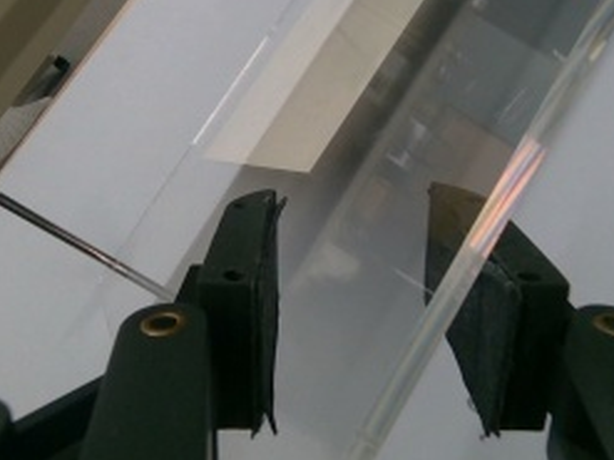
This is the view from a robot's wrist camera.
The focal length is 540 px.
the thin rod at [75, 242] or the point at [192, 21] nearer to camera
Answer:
The thin rod at [75, 242], it seems.
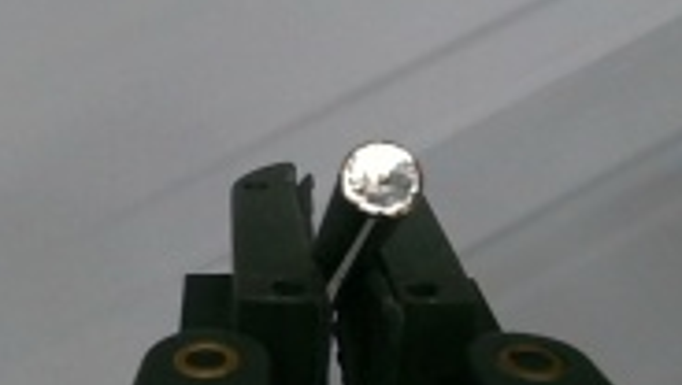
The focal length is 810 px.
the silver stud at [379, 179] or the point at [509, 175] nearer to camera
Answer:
The silver stud at [379, 179], it seems.
